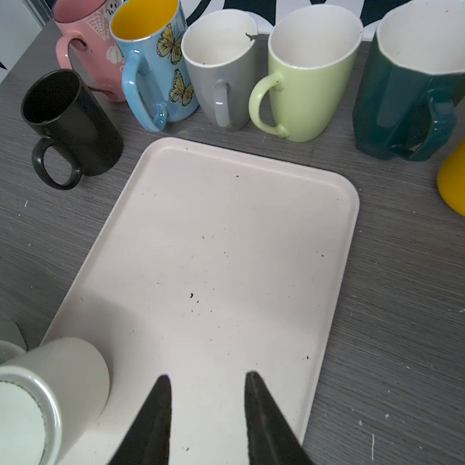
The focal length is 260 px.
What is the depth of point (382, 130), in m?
0.249
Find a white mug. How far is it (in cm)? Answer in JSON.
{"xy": [25, 412], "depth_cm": 17.8}
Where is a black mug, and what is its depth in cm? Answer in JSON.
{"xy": [64, 113], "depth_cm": 28.9}
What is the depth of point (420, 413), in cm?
20.7
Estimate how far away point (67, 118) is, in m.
0.295
